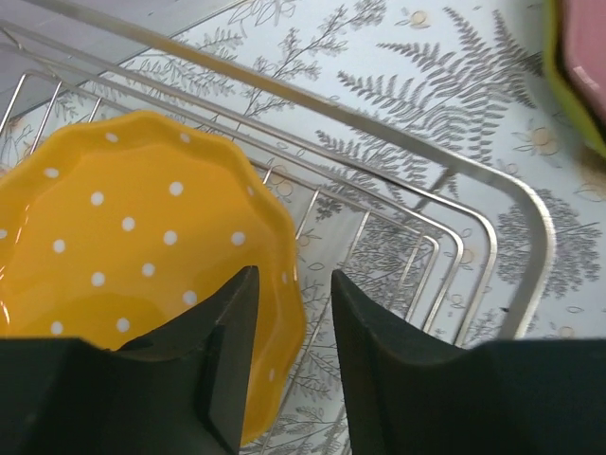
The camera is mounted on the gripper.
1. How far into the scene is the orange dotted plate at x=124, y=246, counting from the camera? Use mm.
208 millimeters.
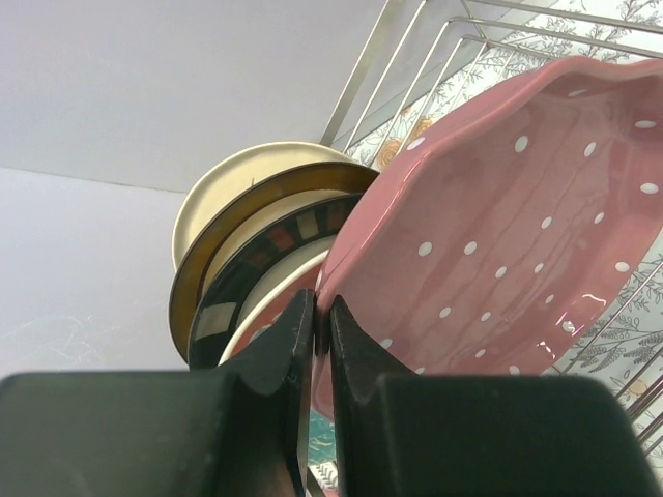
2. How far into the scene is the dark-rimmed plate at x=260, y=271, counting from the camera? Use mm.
261 millimeters.
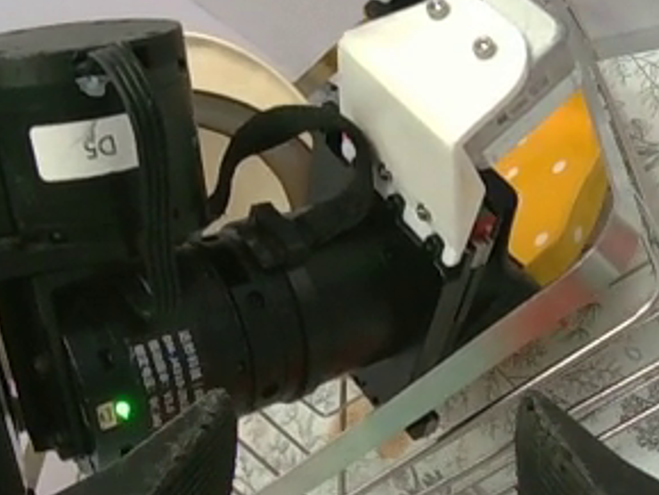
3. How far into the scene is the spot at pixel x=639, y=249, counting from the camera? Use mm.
272 millimeters.
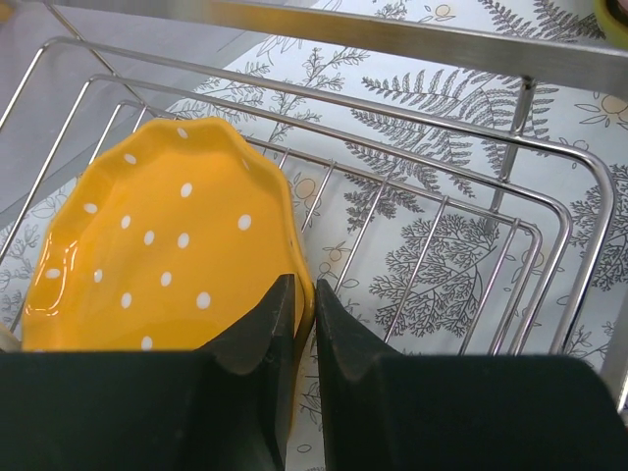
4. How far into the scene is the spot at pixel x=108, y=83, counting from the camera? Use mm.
273 millimeters.
